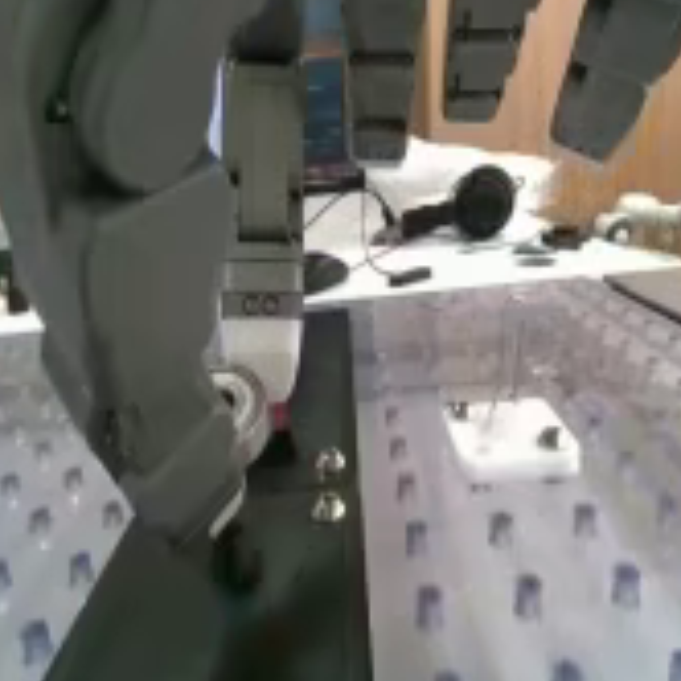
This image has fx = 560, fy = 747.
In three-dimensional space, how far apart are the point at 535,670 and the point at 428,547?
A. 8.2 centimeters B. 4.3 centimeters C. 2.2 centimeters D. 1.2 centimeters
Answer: B
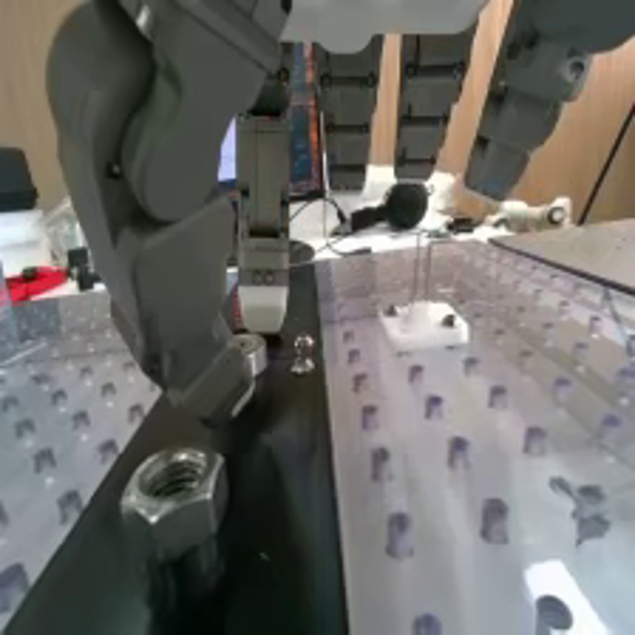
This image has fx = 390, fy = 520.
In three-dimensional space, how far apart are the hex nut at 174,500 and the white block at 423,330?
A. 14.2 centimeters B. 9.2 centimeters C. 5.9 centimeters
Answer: A
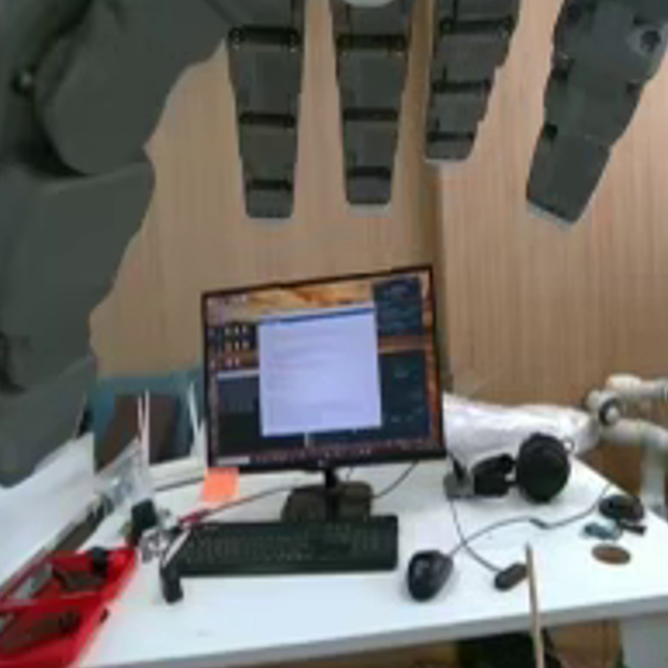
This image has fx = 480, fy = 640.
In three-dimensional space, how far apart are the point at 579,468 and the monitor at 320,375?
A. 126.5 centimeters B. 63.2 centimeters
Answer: B
